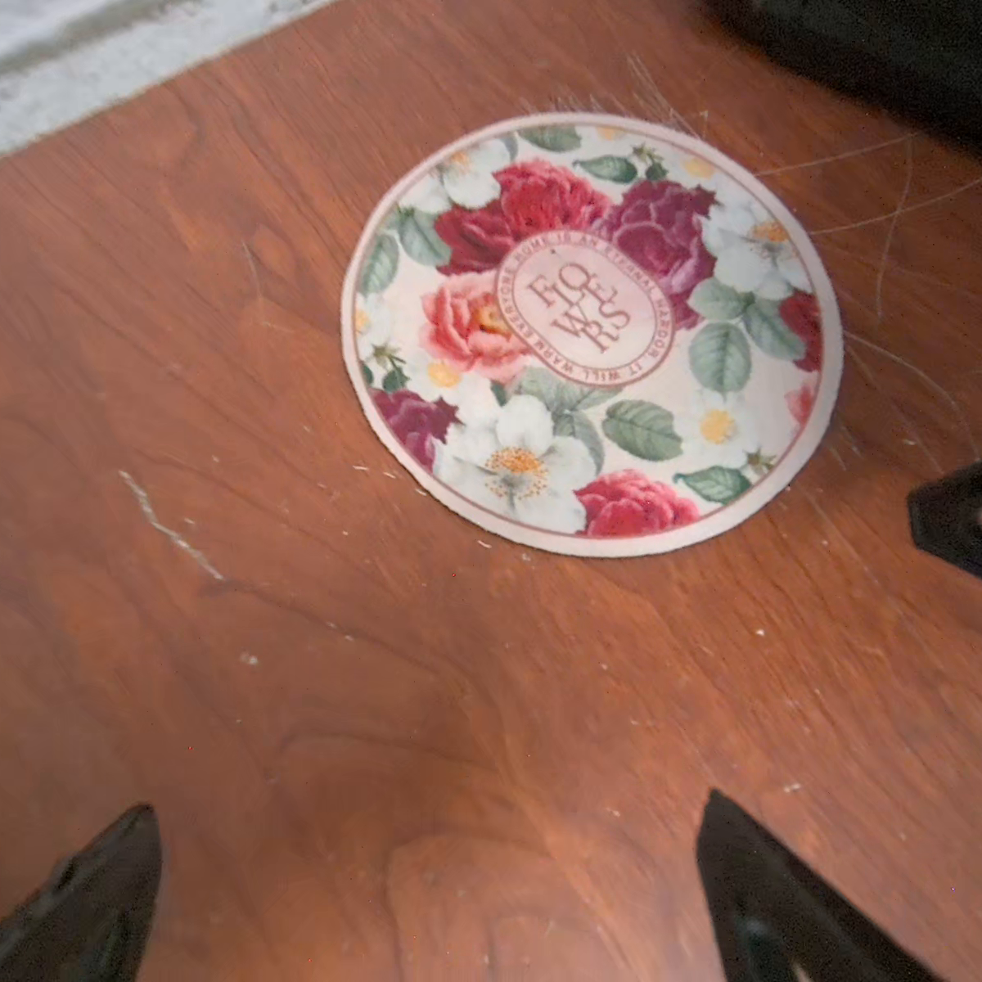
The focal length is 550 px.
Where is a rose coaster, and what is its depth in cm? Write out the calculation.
Location: (596, 339)
Endpoints: (343, 335), (841, 335)
Size in the image = 841 - 343 = 498 px
True size: about 18.6 cm
Depth = focal length * true size / size in the image = 550 * 18.6 / 498 = 20.5 cm
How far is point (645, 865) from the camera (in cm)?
15.2
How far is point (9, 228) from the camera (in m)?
0.235
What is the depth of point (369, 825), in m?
0.158
